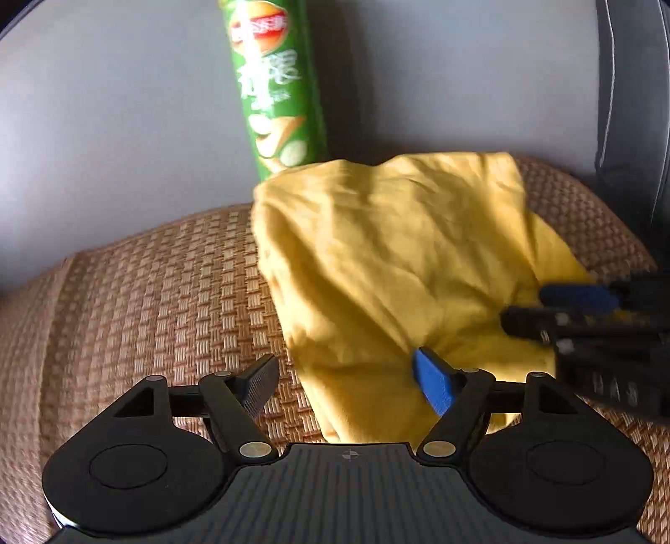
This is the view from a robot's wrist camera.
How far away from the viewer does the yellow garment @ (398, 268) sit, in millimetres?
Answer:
171 mm.
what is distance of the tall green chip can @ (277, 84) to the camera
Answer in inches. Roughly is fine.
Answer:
8 in.
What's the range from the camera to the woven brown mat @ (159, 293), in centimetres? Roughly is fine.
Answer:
24 cm.
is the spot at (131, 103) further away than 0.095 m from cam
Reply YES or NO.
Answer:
YES.
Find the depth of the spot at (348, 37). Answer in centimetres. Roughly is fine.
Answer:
22 cm.
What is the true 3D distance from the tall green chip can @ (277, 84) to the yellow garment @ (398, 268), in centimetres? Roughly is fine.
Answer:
17 cm.
